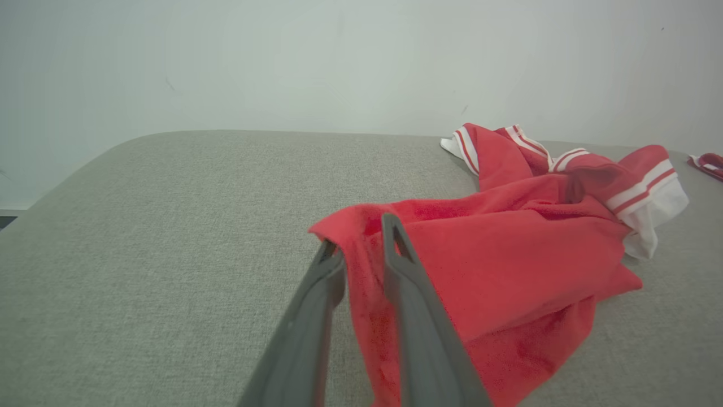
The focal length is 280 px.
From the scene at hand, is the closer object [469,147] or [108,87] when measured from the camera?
[469,147]

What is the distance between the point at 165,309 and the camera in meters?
0.166

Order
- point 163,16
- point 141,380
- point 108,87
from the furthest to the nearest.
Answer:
point 108,87
point 163,16
point 141,380

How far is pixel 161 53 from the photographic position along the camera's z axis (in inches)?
18.13

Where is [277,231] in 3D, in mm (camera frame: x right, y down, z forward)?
(-69, 13, 220)

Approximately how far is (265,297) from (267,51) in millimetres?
473

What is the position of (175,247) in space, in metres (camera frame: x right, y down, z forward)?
(-0.144, 0.025, 0.204)

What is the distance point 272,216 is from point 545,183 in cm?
22.3

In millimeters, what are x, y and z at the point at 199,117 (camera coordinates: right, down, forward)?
(-328, -195, 531)

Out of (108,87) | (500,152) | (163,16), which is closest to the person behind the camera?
(500,152)

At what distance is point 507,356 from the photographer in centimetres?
15.5

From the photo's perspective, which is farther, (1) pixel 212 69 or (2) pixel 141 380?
(1) pixel 212 69

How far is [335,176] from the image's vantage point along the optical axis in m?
0.289

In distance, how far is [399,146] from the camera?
37.0cm

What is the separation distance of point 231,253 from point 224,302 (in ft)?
0.134

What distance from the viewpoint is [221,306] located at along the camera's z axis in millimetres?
170

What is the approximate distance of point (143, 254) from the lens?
198 millimetres

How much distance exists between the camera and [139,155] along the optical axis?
1.067 feet

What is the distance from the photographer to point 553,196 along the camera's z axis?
208mm

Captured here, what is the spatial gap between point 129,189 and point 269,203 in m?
0.151

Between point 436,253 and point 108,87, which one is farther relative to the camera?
point 108,87

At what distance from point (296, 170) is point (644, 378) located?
0.320 metres

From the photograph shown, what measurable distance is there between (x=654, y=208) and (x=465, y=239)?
164mm
